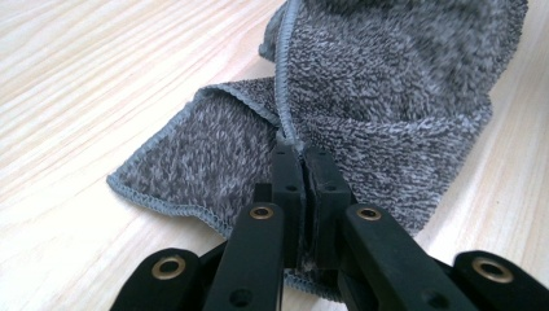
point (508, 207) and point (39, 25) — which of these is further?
point (39, 25)

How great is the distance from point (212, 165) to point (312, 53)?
0.06 m

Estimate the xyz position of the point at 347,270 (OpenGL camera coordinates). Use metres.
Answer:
(0.019, -0.029, -0.072)

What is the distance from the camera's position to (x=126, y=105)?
14.9 centimetres

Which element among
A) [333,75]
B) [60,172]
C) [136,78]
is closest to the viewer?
[333,75]

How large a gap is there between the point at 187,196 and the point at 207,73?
87 millimetres

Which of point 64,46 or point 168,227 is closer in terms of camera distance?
point 168,227

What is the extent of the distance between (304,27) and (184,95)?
8.0 centimetres

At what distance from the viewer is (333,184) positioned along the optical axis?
0.260 feet

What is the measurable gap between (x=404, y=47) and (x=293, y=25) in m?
0.05

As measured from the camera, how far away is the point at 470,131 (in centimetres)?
10.5

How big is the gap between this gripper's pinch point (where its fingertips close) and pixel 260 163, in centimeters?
1.7

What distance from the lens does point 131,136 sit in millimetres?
140

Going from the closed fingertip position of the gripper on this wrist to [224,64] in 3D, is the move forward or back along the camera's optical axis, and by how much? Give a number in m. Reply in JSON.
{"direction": "forward", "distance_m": 0.057}

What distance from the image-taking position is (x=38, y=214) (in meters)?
0.12

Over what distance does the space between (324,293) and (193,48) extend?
0.15m

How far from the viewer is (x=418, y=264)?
0.05 metres

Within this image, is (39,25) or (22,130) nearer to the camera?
(22,130)

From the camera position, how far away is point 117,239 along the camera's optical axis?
0.12 m

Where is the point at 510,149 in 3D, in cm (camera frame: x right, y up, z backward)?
(13.5, 0.4, -16.0)

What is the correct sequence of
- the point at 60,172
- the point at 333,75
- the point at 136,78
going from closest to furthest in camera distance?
the point at 333,75 < the point at 60,172 < the point at 136,78

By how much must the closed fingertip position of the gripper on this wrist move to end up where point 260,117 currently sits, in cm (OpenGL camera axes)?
(-1.6, 2.6, -2.1)

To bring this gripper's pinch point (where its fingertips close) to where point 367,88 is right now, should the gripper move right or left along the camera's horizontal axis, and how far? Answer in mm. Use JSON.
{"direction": "right", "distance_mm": 30}

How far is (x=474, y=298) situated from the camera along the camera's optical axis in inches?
2.08

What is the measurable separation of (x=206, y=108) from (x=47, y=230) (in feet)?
0.28

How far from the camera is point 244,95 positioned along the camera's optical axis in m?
0.13

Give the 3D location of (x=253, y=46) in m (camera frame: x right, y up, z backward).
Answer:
(-0.014, 0.071, -0.181)
